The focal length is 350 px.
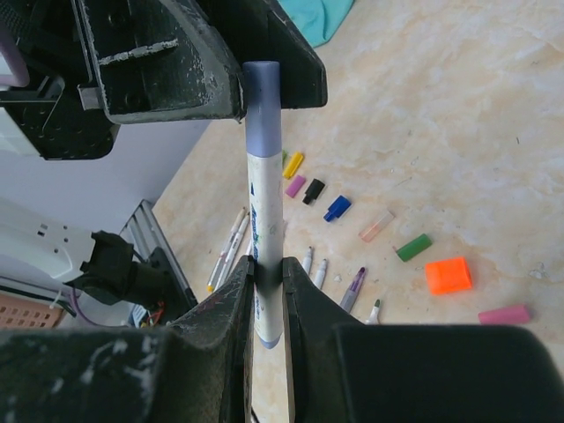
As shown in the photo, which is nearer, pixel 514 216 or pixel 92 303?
pixel 514 216

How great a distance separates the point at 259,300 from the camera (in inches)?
5.69

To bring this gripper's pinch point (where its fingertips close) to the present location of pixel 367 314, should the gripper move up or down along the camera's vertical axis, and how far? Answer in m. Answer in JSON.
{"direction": "down", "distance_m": 0.073}

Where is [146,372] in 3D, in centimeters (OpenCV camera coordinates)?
(-1.3, 1.5, 3.2)

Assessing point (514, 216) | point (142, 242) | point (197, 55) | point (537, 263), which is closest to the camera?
point (197, 55)

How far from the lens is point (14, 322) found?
77.6 centimetres

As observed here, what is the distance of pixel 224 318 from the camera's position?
79 millimetres

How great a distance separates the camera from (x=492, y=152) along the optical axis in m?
0.31

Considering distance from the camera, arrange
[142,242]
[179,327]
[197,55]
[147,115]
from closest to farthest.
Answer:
[179,327] → [197,55] → [147,115] → [142,242]

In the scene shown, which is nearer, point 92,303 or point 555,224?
point 555,224

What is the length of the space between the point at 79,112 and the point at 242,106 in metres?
0.19

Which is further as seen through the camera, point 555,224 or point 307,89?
point 555,224

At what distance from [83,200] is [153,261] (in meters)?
0.27

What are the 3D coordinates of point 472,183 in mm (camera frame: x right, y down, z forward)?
(171, -28, 308)

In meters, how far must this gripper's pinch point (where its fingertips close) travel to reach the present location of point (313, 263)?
0.25

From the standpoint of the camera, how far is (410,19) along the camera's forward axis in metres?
0.46

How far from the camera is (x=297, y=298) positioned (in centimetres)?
9.3

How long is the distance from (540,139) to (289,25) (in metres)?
0.28

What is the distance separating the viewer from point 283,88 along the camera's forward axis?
0.380 ft

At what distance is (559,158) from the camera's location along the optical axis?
0.884 ft

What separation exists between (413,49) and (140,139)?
1.901 feet

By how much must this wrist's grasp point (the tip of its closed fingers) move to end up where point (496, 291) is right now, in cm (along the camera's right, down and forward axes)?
(16.7, 3.8, 11.1)

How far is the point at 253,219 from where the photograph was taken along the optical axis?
0.14 m

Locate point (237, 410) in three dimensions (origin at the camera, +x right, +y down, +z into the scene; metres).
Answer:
(-0.009, 0.041, 0.072)

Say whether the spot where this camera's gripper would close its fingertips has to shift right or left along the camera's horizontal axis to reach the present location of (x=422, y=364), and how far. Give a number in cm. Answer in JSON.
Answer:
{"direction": "right", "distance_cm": 1.7}

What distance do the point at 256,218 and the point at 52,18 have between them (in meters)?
0.18

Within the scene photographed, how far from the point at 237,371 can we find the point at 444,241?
10.95 inches
